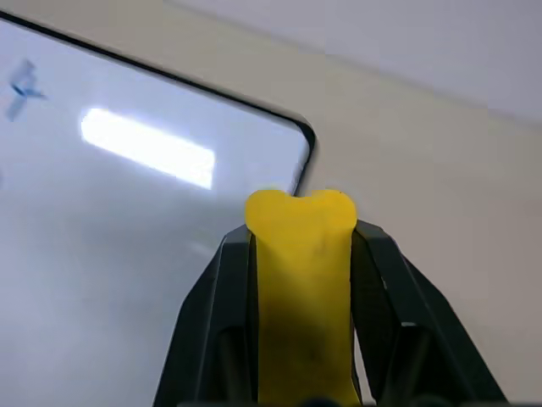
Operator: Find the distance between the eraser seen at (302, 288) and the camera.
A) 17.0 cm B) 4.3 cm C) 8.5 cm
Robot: C)
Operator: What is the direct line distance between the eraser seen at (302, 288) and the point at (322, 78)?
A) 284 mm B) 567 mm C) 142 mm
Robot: C)
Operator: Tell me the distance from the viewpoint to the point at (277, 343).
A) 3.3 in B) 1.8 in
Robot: A)
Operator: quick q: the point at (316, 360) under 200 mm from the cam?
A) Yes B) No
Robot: A)
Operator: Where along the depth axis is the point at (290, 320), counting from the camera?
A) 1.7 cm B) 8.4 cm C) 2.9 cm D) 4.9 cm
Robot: B)
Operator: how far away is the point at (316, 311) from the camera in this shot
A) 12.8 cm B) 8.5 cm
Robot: B)
